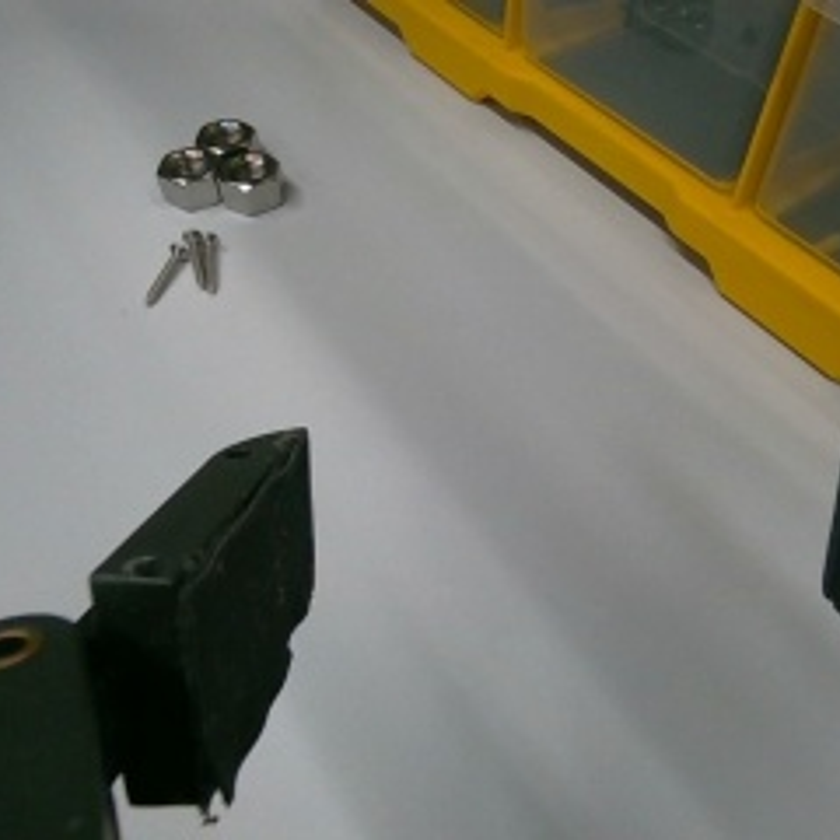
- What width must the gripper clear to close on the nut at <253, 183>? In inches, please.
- 0.8 inches
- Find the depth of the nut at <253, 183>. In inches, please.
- 10.4 inches
